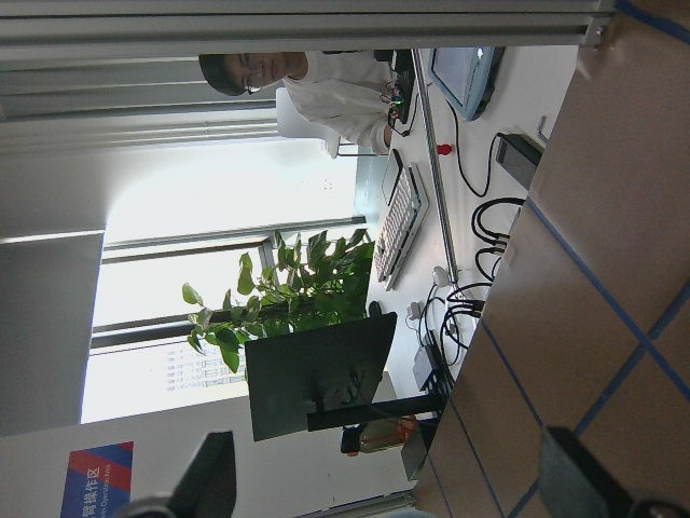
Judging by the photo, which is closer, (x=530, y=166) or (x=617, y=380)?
(x=617, y=380)

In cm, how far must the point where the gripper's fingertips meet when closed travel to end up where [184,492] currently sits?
6.8

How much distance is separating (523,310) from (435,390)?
1.865 feet

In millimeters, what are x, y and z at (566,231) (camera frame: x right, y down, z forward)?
(254, -32, 580)

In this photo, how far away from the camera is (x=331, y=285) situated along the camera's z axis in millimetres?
3135

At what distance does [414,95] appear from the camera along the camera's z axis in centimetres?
114.4

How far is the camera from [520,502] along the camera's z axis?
0.759 meters

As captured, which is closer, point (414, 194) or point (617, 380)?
point (617, 380)

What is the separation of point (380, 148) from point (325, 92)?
255 mm

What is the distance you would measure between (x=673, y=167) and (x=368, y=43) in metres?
0.285

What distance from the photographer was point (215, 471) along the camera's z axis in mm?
125

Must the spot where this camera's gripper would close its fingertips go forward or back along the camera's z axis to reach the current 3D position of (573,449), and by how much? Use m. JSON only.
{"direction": "back", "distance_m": 0.032}

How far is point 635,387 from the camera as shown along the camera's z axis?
1.660 ft

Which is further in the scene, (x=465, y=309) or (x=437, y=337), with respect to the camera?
(x=437, y=337)

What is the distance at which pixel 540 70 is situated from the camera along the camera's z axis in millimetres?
708

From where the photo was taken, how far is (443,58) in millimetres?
928

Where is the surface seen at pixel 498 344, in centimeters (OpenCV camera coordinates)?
(23.1, 13.1, 76.6)

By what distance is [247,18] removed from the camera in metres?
0.390

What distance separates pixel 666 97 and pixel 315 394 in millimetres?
932

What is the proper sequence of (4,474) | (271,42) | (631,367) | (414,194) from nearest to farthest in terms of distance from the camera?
(271,42) < (631,367) < (414,194) < (4,474)

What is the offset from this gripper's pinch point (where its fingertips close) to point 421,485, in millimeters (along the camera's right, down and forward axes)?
(167, 489, 1053)

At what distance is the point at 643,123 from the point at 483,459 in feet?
2.040

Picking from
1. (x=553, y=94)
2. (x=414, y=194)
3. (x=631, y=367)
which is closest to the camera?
(x=631, y=367)

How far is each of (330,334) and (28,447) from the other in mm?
2284

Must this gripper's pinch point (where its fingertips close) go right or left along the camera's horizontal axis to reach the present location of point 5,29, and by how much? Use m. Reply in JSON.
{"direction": "left", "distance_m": 0.258}

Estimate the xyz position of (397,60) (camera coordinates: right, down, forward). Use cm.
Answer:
(11.2, -44.4, 112.4)

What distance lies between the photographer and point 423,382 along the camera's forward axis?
1.255 metres
